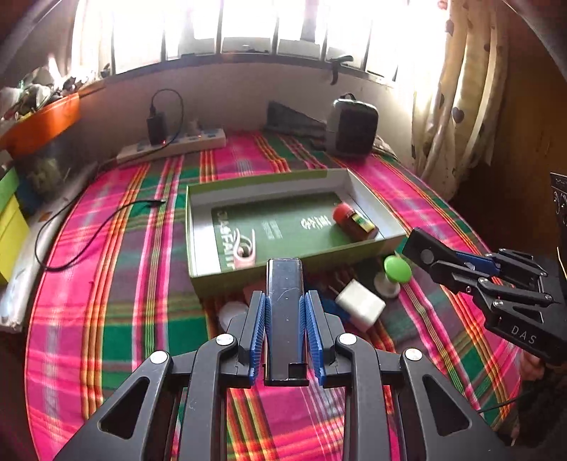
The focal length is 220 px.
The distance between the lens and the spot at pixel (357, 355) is 67 mm.
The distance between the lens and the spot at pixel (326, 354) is 72 mm.
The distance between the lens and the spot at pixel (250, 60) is 397 mm.
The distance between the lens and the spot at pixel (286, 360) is 98 mm.
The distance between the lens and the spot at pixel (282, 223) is 271 mm.
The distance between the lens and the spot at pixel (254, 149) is 436 mm.
